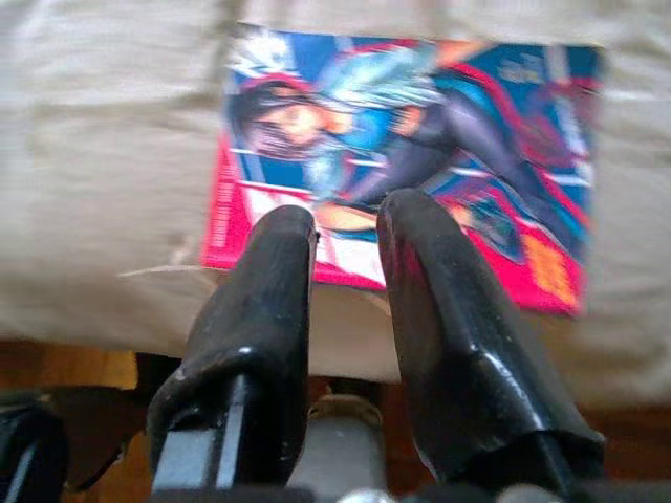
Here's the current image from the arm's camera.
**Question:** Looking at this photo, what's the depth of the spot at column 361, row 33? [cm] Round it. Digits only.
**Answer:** 25

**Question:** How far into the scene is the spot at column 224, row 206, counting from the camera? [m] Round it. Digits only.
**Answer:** 0.24

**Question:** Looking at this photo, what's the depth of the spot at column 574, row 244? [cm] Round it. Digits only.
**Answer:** 22

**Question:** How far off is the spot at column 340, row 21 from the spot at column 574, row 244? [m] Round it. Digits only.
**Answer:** 0.19

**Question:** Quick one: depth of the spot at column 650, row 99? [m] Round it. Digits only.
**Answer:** 0.23

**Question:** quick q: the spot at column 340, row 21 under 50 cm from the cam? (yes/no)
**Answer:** yes

